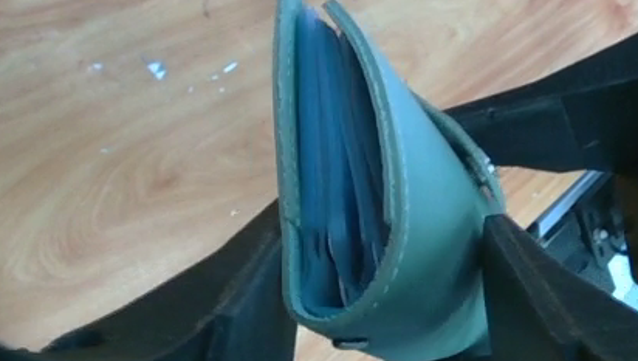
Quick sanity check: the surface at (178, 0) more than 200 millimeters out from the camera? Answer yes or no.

yes

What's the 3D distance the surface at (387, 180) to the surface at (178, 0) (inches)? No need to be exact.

10 inches

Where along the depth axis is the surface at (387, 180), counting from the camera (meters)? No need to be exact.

0.11 meters

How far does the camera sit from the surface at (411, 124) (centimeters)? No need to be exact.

12 centimeters

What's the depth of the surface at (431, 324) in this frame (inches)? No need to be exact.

5 inches

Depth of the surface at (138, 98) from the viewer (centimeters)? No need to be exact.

34 centimeters

